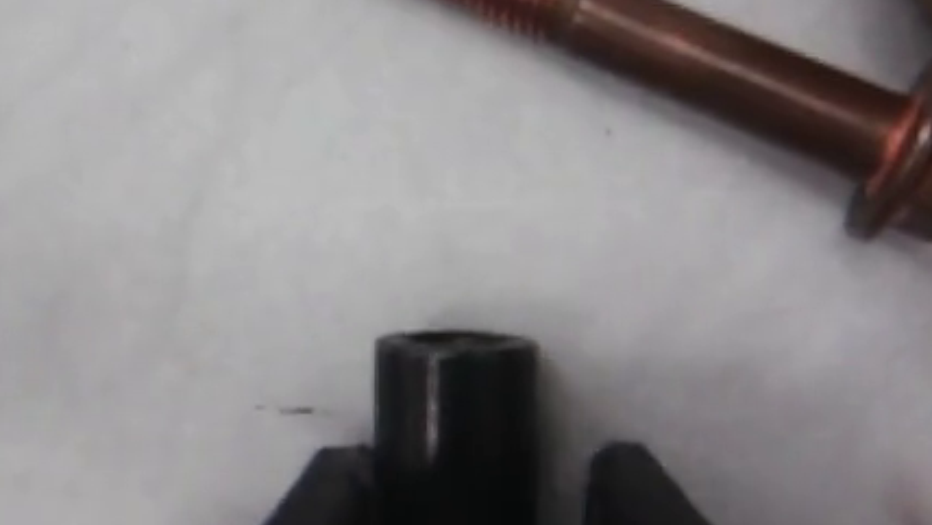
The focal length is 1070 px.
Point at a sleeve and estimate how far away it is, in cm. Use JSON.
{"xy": [460, 510], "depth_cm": 10.3}
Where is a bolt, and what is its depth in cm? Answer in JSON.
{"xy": [693, 64], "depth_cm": 10.8}
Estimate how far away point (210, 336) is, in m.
0.125
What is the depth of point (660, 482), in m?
0.107
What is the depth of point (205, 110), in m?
0.123
